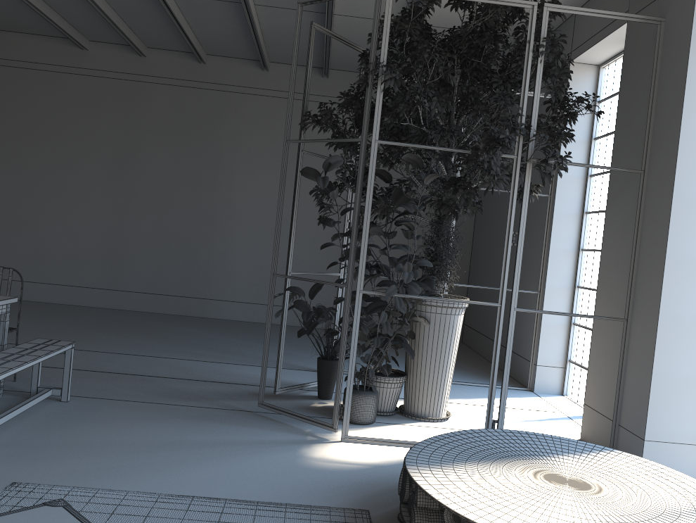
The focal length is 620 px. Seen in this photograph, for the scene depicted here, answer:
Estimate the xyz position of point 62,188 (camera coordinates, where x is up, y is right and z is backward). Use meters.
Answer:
(1.19, -4.68, -10.21)

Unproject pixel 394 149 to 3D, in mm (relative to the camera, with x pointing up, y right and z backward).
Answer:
(913, 376, -5089)

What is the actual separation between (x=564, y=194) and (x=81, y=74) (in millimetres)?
7818

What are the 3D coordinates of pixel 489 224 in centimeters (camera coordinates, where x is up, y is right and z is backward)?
(57, 219, -965)

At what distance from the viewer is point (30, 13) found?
9.06 metres

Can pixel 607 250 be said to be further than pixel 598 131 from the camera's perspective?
No

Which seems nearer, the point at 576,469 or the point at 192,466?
the point at 576,469

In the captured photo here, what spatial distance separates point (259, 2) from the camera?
7.70m

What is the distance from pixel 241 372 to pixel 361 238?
2.41 metres

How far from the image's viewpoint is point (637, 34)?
5095 mm

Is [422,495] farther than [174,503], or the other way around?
[174,503]

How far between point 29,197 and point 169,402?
658 centimetres

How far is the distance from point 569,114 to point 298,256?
5987 mm

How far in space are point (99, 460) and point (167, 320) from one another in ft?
19.6

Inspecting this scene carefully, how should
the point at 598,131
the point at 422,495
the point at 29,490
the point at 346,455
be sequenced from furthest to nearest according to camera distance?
the point at 598,131 > the point at 346,455 > the point at 29,490 > the point at 422,495

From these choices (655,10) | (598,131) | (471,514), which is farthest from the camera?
(598,131)

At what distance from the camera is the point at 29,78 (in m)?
10.1

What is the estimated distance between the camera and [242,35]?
9.07 m

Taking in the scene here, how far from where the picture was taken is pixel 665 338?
438 cm

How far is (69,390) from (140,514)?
2.16 metres

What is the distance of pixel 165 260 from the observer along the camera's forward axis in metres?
10.3

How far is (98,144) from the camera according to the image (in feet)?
33.5

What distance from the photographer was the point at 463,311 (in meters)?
5.53
